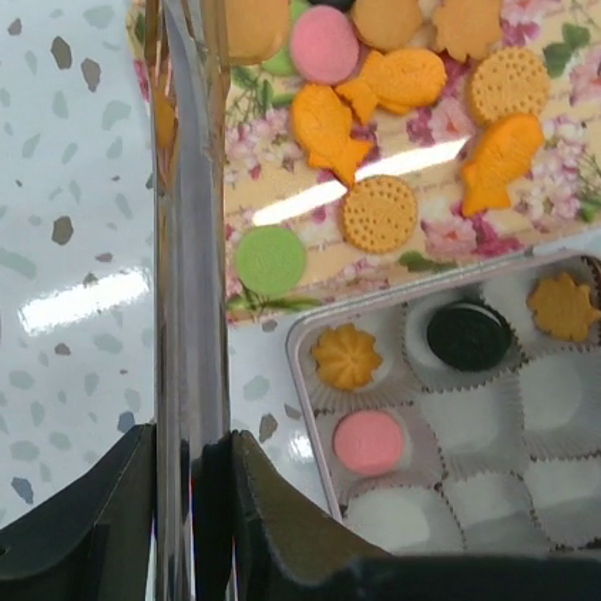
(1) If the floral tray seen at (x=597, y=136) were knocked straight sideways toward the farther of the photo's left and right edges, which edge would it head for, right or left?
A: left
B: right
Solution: A
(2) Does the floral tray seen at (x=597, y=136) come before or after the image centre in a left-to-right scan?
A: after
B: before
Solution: A
